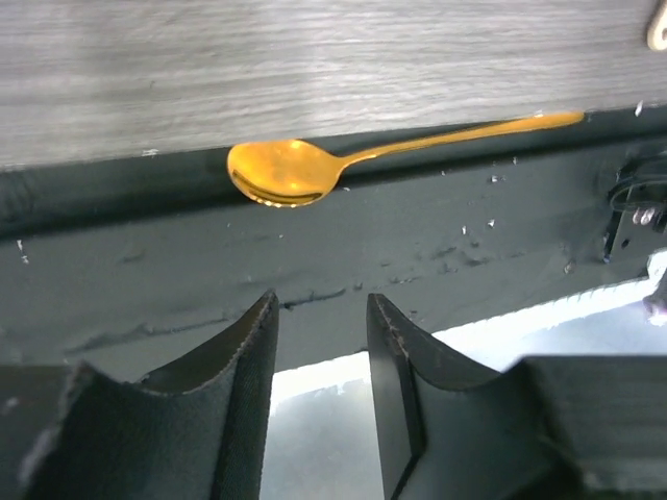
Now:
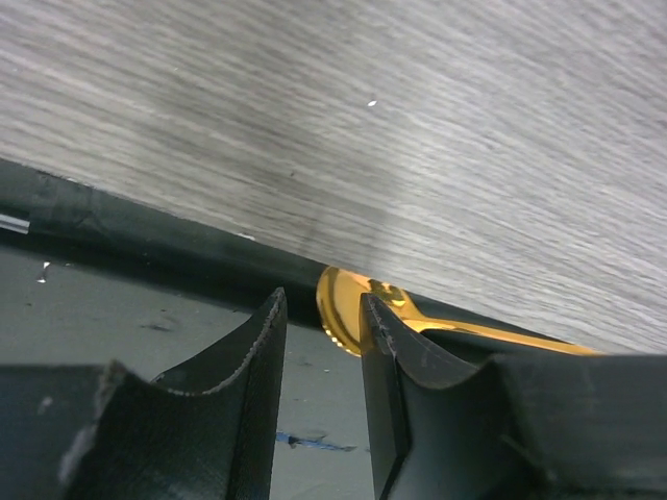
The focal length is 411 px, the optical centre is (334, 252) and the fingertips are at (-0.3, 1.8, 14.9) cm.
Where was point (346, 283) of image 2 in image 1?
[247, 153]
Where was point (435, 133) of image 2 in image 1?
out of view
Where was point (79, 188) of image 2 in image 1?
[10, 176]
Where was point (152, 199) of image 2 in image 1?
[62, 156]
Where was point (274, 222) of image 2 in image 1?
[164, 129]
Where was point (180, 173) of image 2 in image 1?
[69, 124]
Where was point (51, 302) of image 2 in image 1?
[42, 273]
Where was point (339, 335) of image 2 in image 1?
[266, 197]
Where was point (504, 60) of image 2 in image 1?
out of view
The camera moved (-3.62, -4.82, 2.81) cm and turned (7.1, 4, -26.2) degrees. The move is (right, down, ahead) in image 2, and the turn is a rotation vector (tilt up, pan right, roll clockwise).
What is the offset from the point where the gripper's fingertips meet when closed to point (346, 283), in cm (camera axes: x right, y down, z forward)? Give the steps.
Match in image 1: (247, 153)
Lens distortion: small
Corrected for the turn = (247, 153) rotated by (-7.1, -4, 26.2) degrees = (261, 169)
Disparity in y = 169 - 283 = -114 px
Pixels from centre = 169 - 252 = -83 px
Depth = (focal length × move down - pixels from centre × move ahead) / disparity = (411 × (-4.82) - (-83) × 2.81) / (-114) = (-1981.02 - (-233.23)) / (-114) = -1747.79 / (-114) = 15.3 cm
Right of the camera = (x - centre x) × depth / focal length = (346 - 334) × 15.3 / 411 = 0.4 cm
Down from the camera = (y - centre y) × depth / focal length = (283 - 252) × 15.3 / 411 = 1.2 cm
From the fingertips = (right, down, depth) - fingertips = (0.4, 1.2, 15.3) - (-0.3, 1.8, 14.9) = (0.7, -0.6, 0.4) cm
Would closing now pinch that exact spot? maybe
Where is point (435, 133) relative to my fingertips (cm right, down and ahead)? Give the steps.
Match in image 1: out of view, so can't triangulate
Depth by eye ≈ 13.7 cm
Right of the camera = (x - centre x) × depth / focal length = (435 - 334) × 13.7 / 411 = 3.4 cm
Down from the camera = (y - centre y) × depth / focal length = (133 - 252) × 13.7 / 411 = -4.0 cm
From the fingertips = (right, down, depth) - fingertips = (3.4, -4.0, 13.7) - (-0.3, 1.8, 14.9) = (3.7, -5.8, -1.2) cm
Would closing now pinch that exact spot? no
